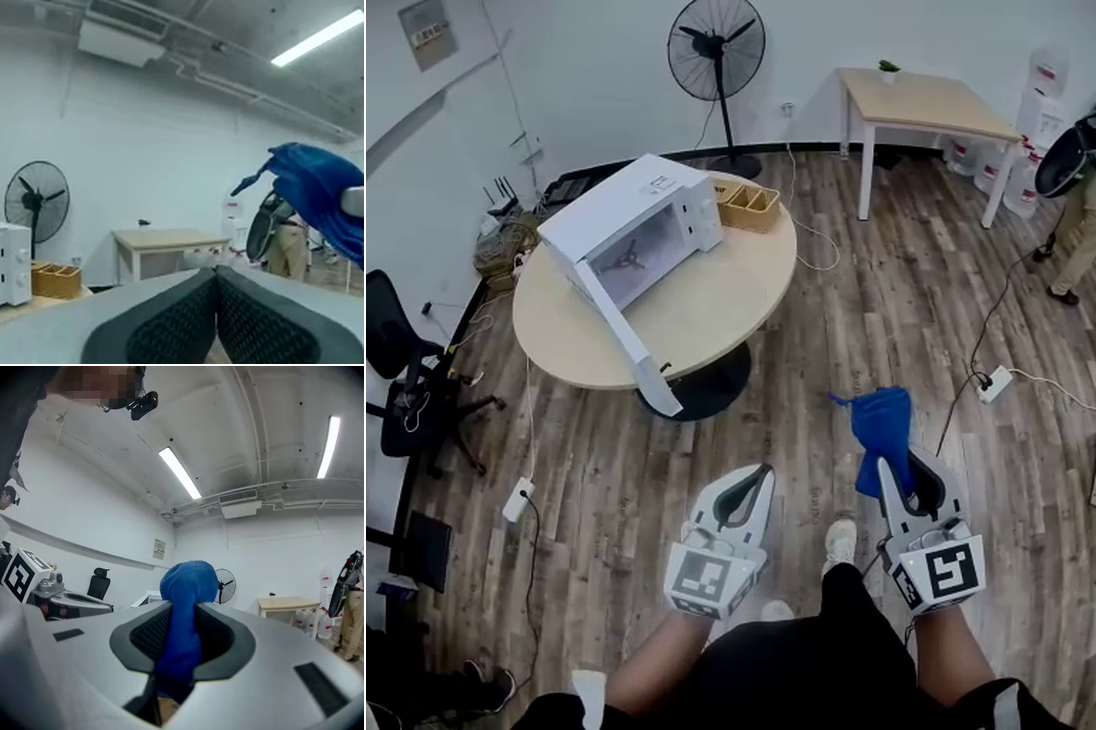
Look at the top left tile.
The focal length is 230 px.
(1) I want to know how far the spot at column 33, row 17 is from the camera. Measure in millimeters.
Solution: It's roughly 2235 millimeters from the lens.
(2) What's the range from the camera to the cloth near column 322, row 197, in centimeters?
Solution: Looks like 18.5 centimeters.
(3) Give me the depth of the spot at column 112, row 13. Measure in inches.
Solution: Looks like 78.6 inches.
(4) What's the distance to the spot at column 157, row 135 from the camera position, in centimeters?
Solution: I'd say 307.5 centimeters.
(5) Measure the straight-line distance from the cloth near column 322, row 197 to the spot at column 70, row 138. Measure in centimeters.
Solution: About 281.5 centimeters, straight-line.
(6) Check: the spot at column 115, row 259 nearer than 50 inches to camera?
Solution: no
